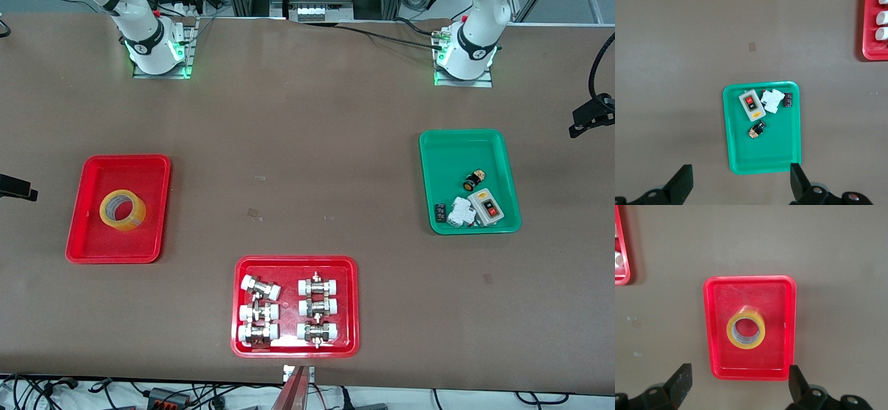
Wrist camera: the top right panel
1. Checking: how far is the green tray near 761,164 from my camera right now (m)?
0.626
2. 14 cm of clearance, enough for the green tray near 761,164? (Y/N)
N
